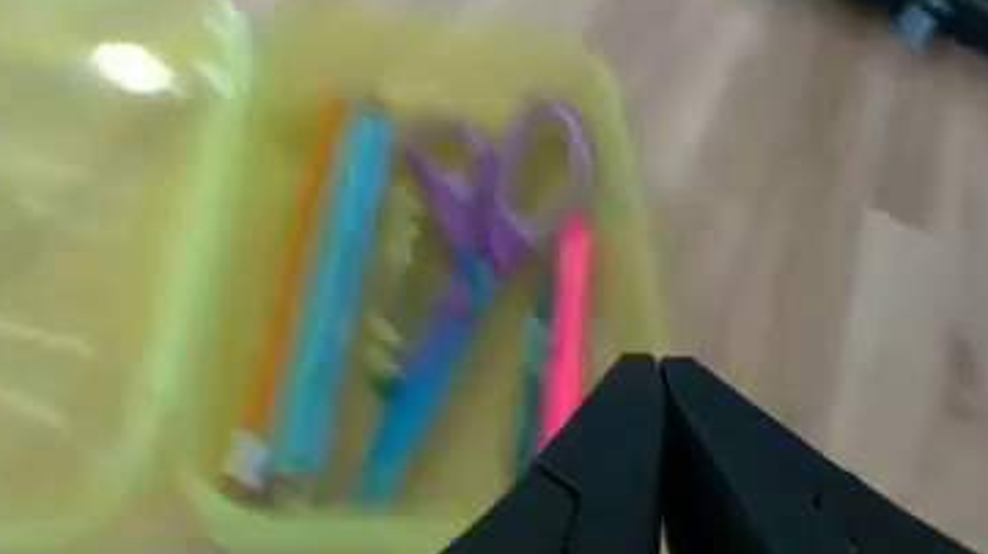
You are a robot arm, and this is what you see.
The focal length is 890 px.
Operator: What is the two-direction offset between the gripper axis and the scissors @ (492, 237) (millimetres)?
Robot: 47 millimetres to the left, then 57 millimetres down.
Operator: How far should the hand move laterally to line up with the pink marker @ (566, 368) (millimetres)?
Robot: 18 millimetres to the left.
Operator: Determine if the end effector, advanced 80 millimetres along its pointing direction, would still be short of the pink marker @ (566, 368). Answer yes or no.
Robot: Yes.
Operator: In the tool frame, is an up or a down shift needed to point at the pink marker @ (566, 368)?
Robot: Down.
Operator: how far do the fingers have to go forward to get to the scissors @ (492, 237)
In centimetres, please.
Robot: 22.6 centimetres.
